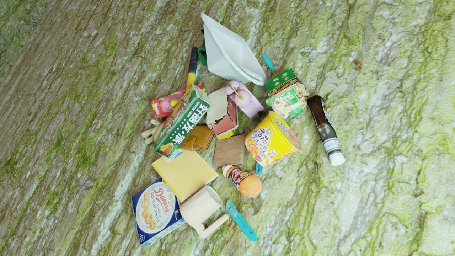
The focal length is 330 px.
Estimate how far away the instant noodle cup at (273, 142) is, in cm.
91.2
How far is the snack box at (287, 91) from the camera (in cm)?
97.1
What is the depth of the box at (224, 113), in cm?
105.8
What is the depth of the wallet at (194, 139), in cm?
111.1
